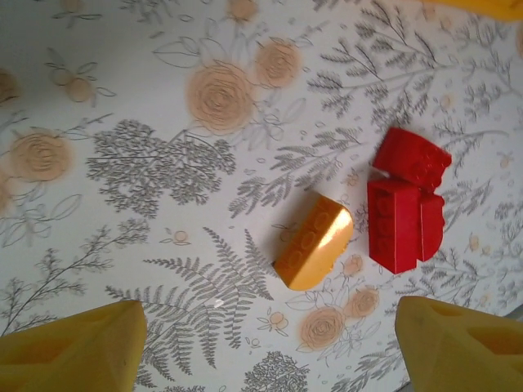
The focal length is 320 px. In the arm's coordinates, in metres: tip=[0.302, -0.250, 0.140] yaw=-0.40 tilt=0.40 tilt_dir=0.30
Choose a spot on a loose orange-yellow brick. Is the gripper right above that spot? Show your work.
Loose orange-yellow brick: pixel (312, 240)
Spot straight below the gripper: (211, 213)
Offset right in the image ≈ 0.062 m
Offset up in the image ≈ -0.017 m
Image right, in the arm's axes = (cos(yaw), sin(yaw)) = (cos(-0.40), sin(-0.40)) = (0.921, -0.389)
Image up, in the arm's axes = (-sin(yaw), cos(yaw)) = (0.389, 0.921)
Move = offset right × image right + offset up × image up = 0.062 × (0.921, -0.389) + (-0.017) × (0.389, 0.921) = (0.050, -0.040) m
Target = tip + move = (0.302, -0.250) + (0.050, -0.040) = (0.352, -0.290) m
Distance to move = √(0.050² + (-0.040)²) = 0.064 m
Lined up (within 0.02 m)? 0.064 ≥ 0.02, so no
